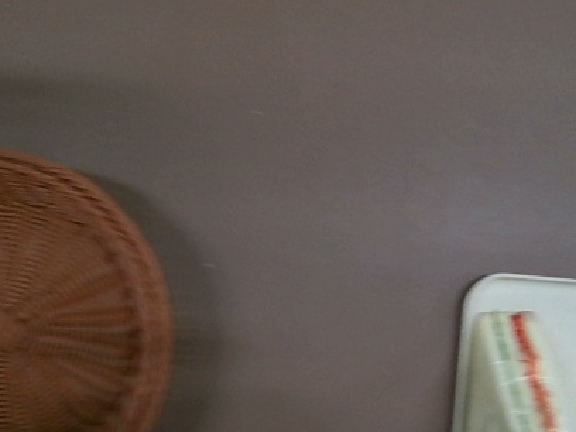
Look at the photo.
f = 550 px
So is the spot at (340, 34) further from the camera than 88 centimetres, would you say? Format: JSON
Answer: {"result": false}
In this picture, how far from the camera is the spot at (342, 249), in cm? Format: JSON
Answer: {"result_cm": 48.1}
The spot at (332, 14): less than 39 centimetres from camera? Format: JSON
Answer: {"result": false}
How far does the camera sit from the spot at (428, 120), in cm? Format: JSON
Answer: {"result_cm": 48.8}
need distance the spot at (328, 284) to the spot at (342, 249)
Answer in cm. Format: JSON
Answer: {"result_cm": 3.3}
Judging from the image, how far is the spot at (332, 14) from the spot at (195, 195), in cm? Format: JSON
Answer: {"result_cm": 19.9}
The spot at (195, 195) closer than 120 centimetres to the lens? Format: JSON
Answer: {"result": true}
